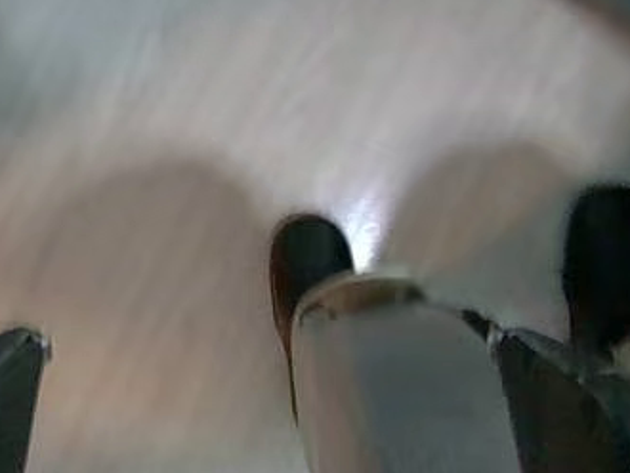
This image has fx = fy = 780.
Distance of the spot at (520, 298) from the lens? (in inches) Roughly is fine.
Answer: Roughly 27 inches.
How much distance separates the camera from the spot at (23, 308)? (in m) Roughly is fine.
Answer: 0.64 metres.
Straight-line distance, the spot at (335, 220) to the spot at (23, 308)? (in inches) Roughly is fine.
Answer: 11 inches
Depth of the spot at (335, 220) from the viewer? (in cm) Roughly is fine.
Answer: It's 67 centimetres away.
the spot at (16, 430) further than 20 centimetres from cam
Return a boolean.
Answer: false
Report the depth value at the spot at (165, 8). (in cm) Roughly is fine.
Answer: Somewhere near 64 centimetres.
